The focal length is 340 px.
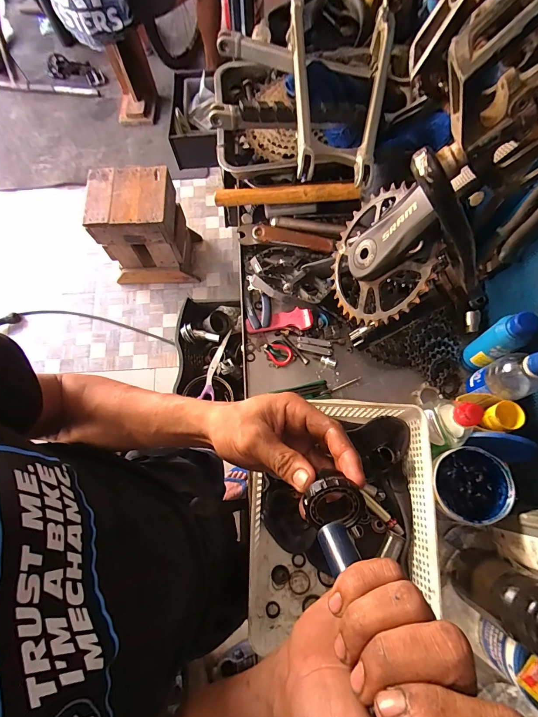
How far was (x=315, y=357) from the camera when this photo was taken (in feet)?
1.997

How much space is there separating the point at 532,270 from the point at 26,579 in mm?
663

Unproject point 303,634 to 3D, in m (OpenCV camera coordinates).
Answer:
(0.020, 0.166, 0.185)

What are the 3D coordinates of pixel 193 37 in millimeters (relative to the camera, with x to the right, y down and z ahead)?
(-421, -1706, 2025)

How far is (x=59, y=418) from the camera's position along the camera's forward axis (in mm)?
373

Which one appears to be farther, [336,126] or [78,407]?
[336,126]

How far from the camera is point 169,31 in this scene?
6.174ft

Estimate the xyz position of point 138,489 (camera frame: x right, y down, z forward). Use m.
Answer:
(-0.151, 0.154, 0.370)

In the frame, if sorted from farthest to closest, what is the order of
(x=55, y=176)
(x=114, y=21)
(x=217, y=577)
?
(x=55, y=176) → (x=114, y=21) → (x=217, y=577)

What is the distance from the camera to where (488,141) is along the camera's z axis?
0.196m

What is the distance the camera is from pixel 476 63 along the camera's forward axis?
0.164 meters

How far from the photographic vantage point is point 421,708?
0.119 metres

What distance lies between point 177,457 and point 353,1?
3.408 feet

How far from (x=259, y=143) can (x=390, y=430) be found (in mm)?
571

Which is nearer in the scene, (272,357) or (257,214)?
(272,357)

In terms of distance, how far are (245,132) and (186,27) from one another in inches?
70.53

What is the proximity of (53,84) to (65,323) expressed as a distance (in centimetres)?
148.0

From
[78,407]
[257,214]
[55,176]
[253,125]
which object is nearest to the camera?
[78,407]

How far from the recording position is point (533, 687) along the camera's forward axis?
359 mm

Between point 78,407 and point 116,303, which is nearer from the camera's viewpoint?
point 78,407

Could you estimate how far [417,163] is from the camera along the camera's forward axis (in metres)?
0.207

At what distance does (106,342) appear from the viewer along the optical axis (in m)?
1.550

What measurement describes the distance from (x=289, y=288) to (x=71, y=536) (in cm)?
42.9
